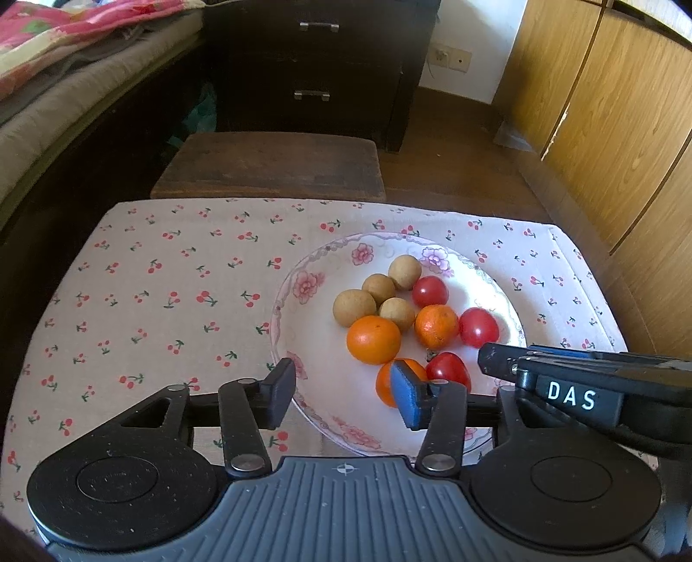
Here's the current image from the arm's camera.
- farther object (the point at (x=280, y=177) | the point at (x=129, y=351)): the point at (x=280, y=177)
- the point at (x=183, y=250) observed depth: 0.27 m
- nearer item, the point at (x=491, y=102) vs the point at (x=309, y=160): the point at (x=309, y=160)
- the point at (x=370, y=266) → the point at (x=309, y=160) length: 0.19 m
- the point at (x=301, y=176) depth (from camera): 0.36 m
- depth of the point at (x=370, y=266): 0.27 m
